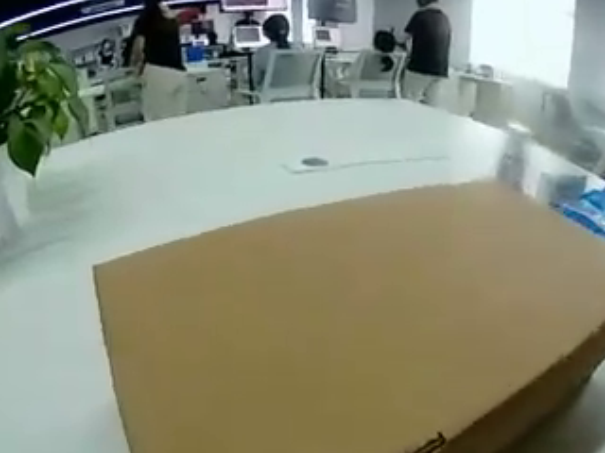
How far does the brown cardboard shoe box at (356, 336) lie from the point of view of this shot? [cm]
Answer: 12.5 centimetres
Say whether the point at (178, 53) is located less than 200 centimetres from the camera that shot this. Reply YES or NO.
Answer: NO
How far does the camera sit from the point at (403, 391)? [cm]
Answer: 10.5 centimetres
If I'm looking through this camera, how far away is the point at (4, 53)? [cm]
Answer: 32.9 centimetres
Depth check: is the point at (513, 182) in front of the point at (424, 16) from the camera's point of view? Reply YES or NO.
Answer: YES
